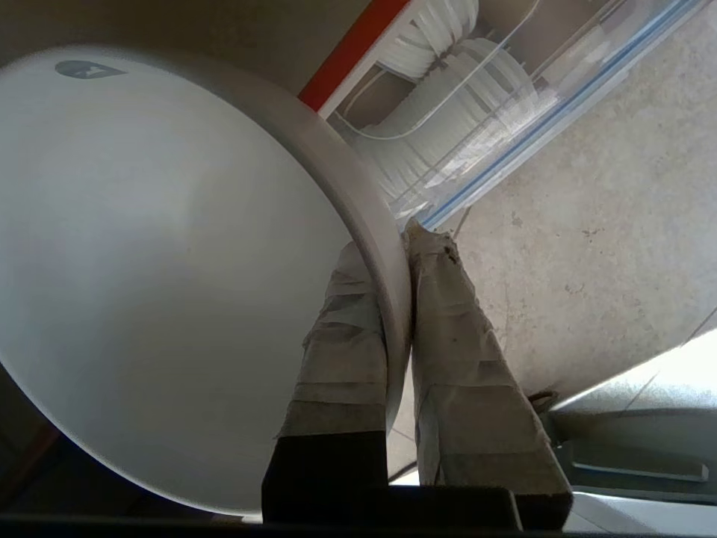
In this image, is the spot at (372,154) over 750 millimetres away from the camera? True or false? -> false
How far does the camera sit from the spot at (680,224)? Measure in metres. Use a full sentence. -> The spot at (680,224) sits 0.596 metres from the camera.
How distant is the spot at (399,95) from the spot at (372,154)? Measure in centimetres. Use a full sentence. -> The distance separating the spot at (372,154) and the spot at (399,95) is roughly 4.9 centimetres.
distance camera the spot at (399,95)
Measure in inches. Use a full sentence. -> The camera is separated from the spot at (399,95) by 14.6 inches.
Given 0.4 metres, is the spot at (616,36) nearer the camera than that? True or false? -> true
